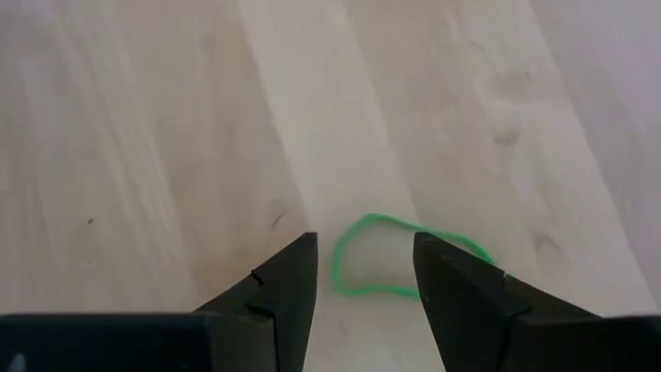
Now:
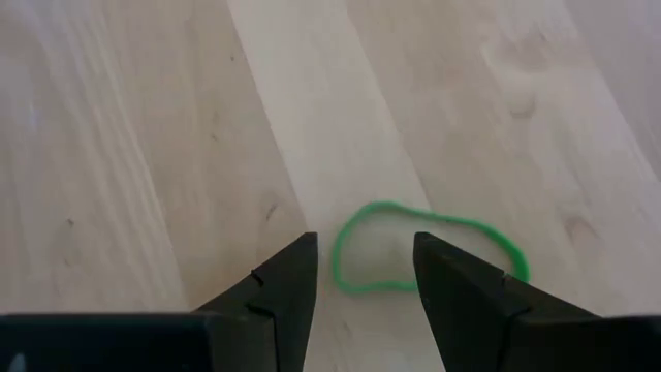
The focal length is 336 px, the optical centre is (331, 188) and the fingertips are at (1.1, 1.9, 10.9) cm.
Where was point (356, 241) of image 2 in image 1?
[354, 249]
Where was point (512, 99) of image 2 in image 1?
[497, 127]
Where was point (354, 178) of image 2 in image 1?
[354, 191]
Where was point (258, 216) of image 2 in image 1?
[266, 222]
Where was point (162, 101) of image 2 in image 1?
[178, 112]
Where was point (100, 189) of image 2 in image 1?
[118, 191]
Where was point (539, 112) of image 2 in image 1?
[521, 140]
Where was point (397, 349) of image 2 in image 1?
[388, 346]
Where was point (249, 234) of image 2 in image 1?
[257, 238]
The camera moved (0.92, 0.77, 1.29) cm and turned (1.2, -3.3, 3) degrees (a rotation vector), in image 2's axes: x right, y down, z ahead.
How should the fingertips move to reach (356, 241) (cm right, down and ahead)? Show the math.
In image 1: (354, 249)
Lens distortion: small
With the camera's turn undone = (354, 249) rotated by (-1.2, 3.3, -3) degrees = (377, 255)
Shift in x = 377 - 356 = 21 px
Pixels from centre = 377 - 331 = 46 px
Depth = (focal length * move right - pixels from centre * move ahead) / shift = (336 * 0.92 - 46 * 1.29) / 21 = (309.12 - 59.34) / 21 = 249.78 / 21 = 11.9 cm
Right of the camera = (x - centre x) * depth / focal length = (356 - 331) * 11.9 / 336 = 0.9 cm
Down from the camera = (y - centre y) * depth / focal length = (241 - 188) * 11.9 / 336 = 1.9 cm
Offset = (right, down, depth) - fingertips = (0.9, 1.9, 11.9) - (1.1, 1.9, 10.9) = (-0.2, 0.0, 1.0) cm
Between the fingers? maybe
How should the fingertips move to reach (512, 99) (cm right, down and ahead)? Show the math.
In image 1: (497, 127)
Lens distortion: small
With the camera's turn undone = (497, 127) rotated by (-1.2, 3.3, -3) degrees = (518, 123)
Shift in y = 123 - 99 = 24 px
Pixels from centre = 123 - 188 = -65 px
Depth = (focal length * move down - pixels from centre * move ahead) / shift = (336 * 0.77 - (-65) * 1.29) / 24 = (258.72 - (-83.85)) / 24 = 342.57 / 24 = 14.3 cm
Right of the camera = (x - centre x) * depth / focal length = (512 - 331) * 14.3 / 336 = 7.7 cm
Down from the camera = (y - centre y) * depth / focal length = (99 - 188) * 14.3 / 336 = -3.8 cm
Offset = (right, down, depth) - fingertips = (7.7, -3.8, 14.3) - (1.1, 1.9, 10.9) = (6.6, -5.7, 3.4) cm
Between the fingers? no
